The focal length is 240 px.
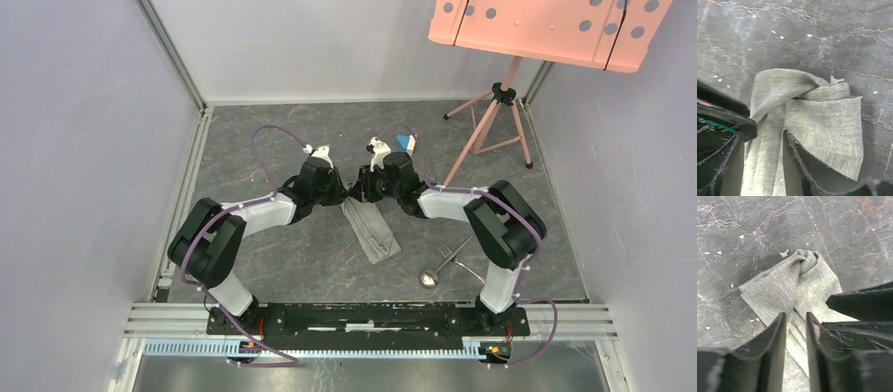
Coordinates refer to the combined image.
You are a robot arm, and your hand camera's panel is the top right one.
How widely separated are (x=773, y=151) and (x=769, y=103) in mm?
40

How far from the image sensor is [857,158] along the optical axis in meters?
0.174

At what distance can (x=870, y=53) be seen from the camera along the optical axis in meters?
0.190

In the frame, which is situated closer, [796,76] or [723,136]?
[723,136]

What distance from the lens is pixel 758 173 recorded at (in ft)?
0.624

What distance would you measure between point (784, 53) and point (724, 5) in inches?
3.73

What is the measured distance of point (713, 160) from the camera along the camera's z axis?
93mm

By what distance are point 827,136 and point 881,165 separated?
0.042 m

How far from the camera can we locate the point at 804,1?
0.712 feet

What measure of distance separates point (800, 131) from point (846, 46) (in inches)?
2.99

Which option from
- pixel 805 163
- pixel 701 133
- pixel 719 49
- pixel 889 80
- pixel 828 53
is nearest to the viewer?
pixel 805 163

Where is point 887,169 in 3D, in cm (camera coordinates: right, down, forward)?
(6.4, 5.1, 17.4)

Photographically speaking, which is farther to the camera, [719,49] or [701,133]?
[719,49]

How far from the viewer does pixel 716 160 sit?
0.093m

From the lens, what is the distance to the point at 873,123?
18.2cm

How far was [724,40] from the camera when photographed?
247 millimetres

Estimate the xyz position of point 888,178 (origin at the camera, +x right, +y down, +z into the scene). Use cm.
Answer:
(6.5, 5.7, 17.3)
